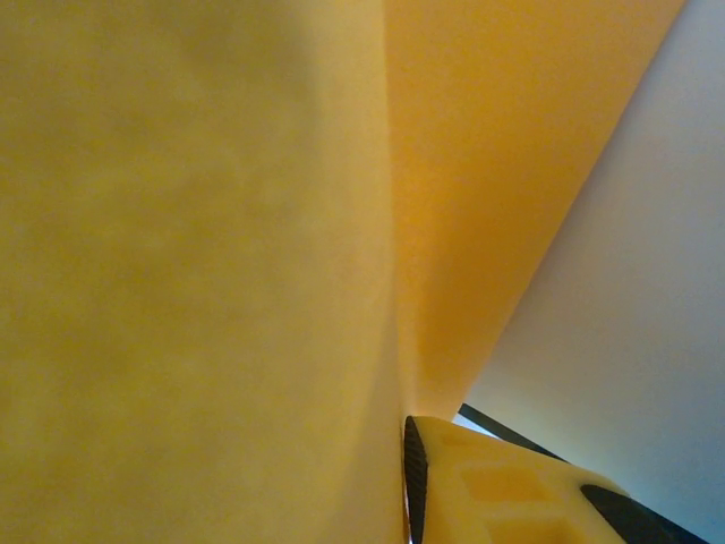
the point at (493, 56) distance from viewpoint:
6.3cm.
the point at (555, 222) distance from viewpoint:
7.2cm.
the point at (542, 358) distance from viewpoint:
8.2cm.
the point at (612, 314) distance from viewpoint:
7.0cm.
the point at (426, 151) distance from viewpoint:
7.1cm.
